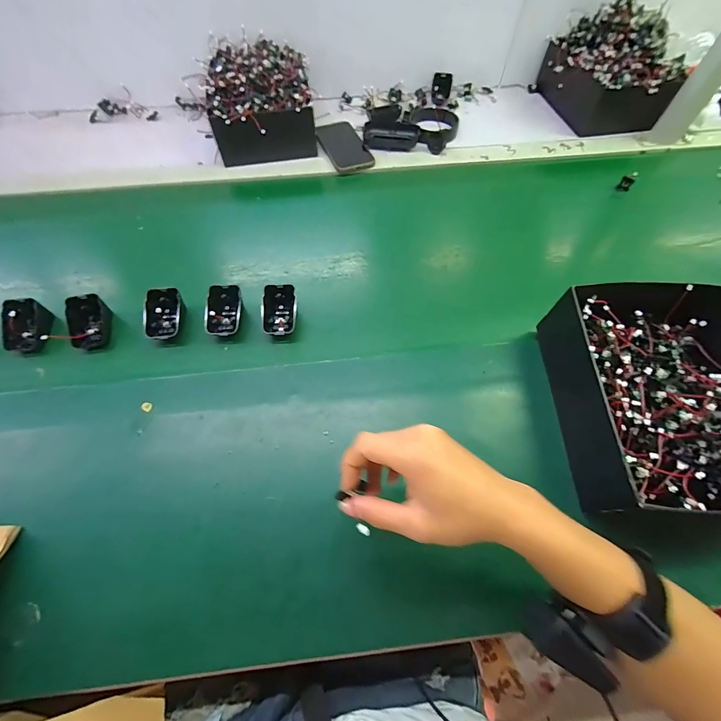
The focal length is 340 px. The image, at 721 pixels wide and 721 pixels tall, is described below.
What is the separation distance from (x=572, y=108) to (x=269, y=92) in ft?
1.948

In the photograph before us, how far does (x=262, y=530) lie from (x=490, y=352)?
338 mm

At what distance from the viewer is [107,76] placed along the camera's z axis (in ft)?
3.248

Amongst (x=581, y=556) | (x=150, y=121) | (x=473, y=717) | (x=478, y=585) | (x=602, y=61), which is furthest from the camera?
(x=150, y=121)

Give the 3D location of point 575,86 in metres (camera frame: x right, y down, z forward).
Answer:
(0.424, -0.540, 0.669)

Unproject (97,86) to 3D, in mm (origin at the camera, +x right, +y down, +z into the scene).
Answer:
(-760, -792, 978)

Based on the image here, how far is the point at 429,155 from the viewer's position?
661 millimetres

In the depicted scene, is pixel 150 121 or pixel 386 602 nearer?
pixel 386 602

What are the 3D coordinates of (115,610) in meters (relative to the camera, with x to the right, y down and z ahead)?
(-0.236, 0.241, 0.326)

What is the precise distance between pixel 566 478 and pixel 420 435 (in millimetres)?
231

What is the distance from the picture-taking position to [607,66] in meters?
0.634

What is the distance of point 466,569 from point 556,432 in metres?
0.185

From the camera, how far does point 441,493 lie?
0.230 metres

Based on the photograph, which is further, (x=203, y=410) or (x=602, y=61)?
(x=602, y=61)

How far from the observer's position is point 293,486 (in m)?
0.375

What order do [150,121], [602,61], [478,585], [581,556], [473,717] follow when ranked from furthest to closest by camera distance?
[150,121]
[602,61]
[473,717]
[478,585]
[581,556]

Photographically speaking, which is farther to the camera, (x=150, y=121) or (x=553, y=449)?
(x=150, y=121)

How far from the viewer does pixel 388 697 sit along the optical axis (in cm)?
36.5

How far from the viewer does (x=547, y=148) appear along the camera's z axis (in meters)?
0.669

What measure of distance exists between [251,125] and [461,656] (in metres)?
0.819

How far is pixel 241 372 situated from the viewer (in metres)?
0.431

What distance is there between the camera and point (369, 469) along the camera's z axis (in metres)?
0.297

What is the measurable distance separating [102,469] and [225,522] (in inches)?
6.45
